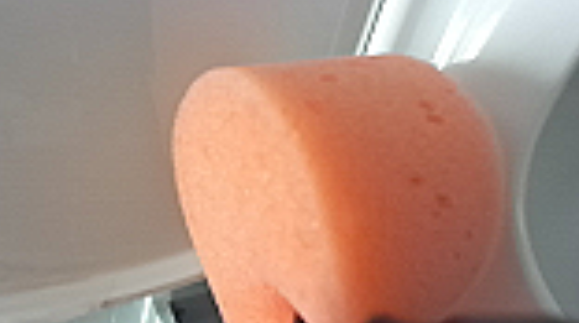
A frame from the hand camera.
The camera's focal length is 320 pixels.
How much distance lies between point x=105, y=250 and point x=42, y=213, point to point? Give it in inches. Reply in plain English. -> Straight line: 1.4 inches.
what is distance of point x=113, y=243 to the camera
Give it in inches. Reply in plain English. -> Point x=113, y=243 sits about 6.9 inches away.
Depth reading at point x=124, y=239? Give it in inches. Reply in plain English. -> That's 6.9 inches.
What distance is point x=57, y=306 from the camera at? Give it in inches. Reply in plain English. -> 6.4 inches from the camera.
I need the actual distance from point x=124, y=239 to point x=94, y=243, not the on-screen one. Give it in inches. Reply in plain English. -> Around 0.6 inches, point to point.
